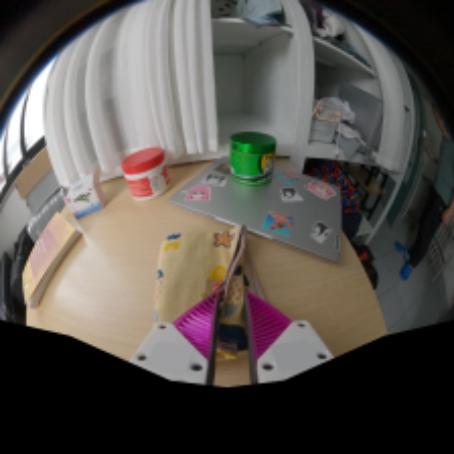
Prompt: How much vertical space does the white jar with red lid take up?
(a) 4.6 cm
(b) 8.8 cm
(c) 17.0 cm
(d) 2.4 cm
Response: b

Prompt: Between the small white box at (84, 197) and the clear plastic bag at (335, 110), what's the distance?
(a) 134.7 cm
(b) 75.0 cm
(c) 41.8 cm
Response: b

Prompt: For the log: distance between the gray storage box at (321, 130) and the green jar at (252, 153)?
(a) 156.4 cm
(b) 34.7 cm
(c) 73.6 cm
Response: b

